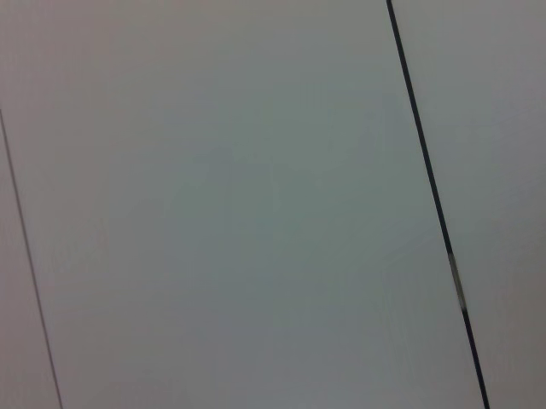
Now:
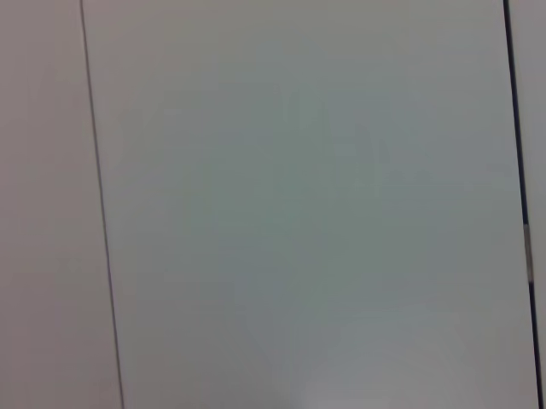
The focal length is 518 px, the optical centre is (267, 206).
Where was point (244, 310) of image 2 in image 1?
[192, 370]
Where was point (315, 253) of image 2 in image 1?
[255, 302]
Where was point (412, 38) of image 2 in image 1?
[318, 82]
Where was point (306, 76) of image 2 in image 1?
[223, 127]
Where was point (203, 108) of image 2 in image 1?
[126, 169]
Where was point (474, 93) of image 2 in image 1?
[383, 128]
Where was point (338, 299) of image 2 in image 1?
[284, 346]
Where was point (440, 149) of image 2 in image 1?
[360, 185]
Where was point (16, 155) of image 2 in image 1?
out of view
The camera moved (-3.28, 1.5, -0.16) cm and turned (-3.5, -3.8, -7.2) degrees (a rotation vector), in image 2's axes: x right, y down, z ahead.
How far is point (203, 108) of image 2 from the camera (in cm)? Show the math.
In image 1: (126, 169)
Lens distortion: small
Without the rotation = (126, 169) rotated by (3.5, 3.8, 7.2) degrees = (169, 123)
Parallax in x = 169 - 203 = -34 px
Pixels from centre = 169 - 267 = -98 px
Depth = (focal length * move right - pixels from centre * move ahead) / parallax = (518 * (-3.28) - (-98) * (-0.16)) / (-34) = (-1699.04 - 15.68) / (-34) = -1714.72 / (-34) = 50.4 cm
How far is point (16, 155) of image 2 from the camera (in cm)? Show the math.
In image 1: out of view, so can't triangulate
Depth: about 58.1 cm
